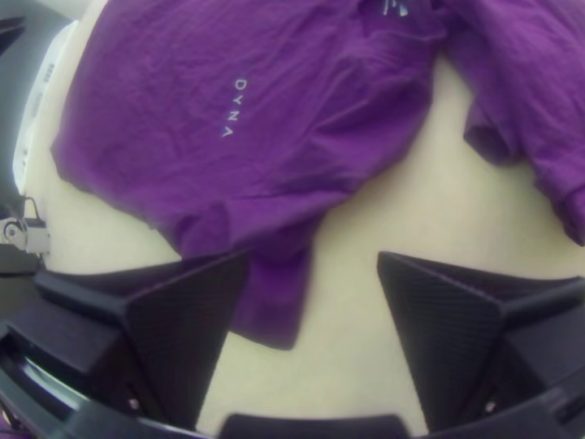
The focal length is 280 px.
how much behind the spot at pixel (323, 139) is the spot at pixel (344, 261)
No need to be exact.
3 centimeters behind.

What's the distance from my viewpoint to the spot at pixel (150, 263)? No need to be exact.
That's 29 centimeters.

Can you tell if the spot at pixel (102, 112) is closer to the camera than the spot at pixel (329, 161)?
nope

